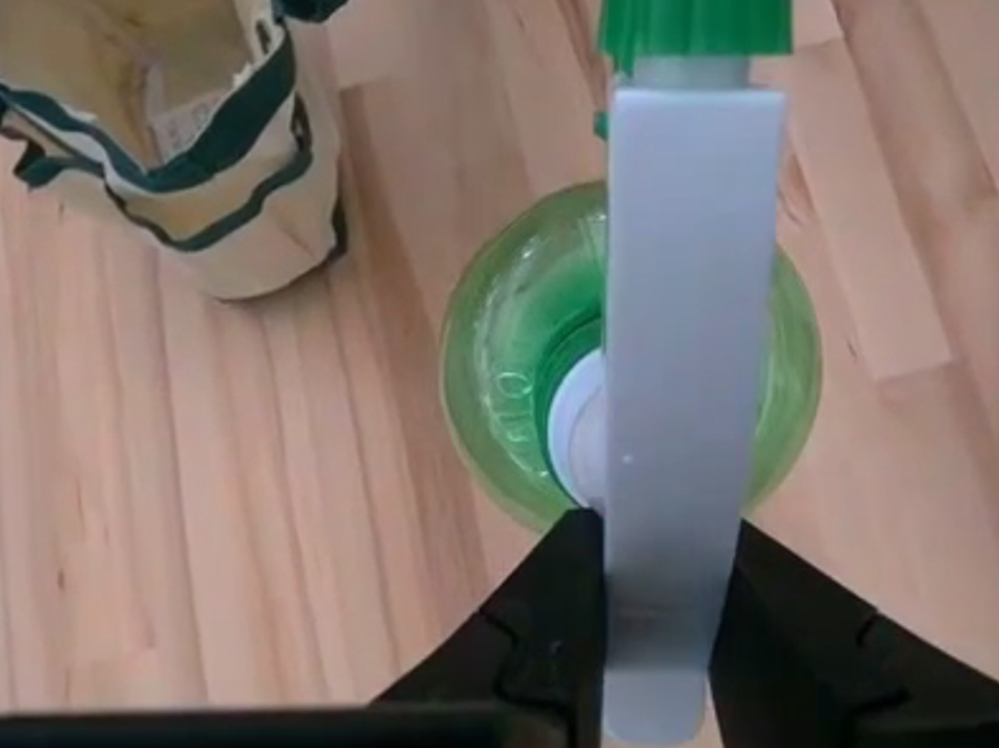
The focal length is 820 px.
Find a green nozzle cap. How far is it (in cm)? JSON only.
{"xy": [693, 1], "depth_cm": 6.4}
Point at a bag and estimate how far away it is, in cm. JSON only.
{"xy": [120, 49], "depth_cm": 43.5}
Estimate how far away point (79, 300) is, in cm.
44.2
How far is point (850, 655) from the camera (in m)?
0.067
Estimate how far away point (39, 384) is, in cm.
43.2
